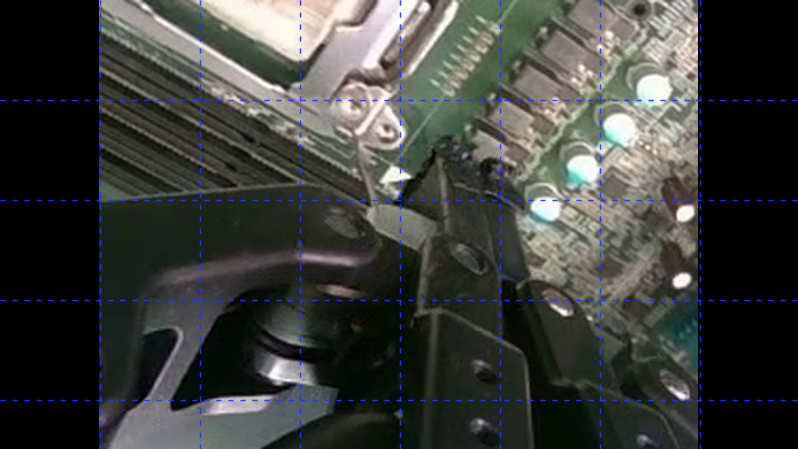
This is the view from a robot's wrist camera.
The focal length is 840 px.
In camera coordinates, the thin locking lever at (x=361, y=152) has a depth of twenty-two centimetres.
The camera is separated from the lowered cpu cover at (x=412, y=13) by nineteen centimetres.
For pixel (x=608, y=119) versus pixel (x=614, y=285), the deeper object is pixel (x=614, y=285).
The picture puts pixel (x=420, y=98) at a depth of twenty-one centimetres.
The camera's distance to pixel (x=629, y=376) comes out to eleven centimetres.
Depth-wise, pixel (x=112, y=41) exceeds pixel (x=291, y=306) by ten centimetres.
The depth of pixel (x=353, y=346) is eleven centimetres.
